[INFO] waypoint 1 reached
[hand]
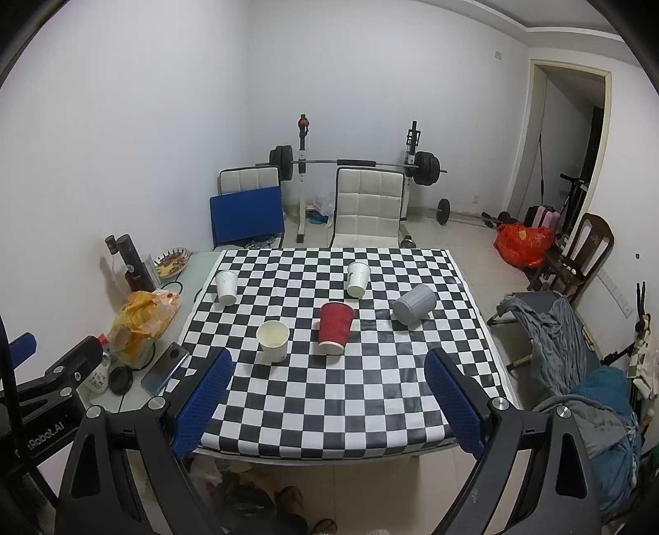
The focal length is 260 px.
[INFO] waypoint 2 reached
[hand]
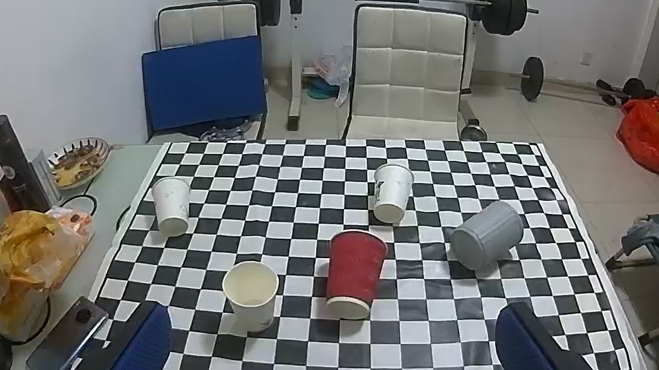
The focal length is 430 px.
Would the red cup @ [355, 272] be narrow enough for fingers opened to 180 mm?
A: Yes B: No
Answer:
A
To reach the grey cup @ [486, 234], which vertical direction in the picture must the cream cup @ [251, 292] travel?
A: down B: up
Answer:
B
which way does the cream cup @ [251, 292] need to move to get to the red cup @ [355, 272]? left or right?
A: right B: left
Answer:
A
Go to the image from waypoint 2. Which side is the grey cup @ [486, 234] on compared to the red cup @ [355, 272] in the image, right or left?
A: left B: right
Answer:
B
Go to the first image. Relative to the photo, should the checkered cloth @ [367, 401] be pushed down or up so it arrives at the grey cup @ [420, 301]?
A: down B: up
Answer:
B
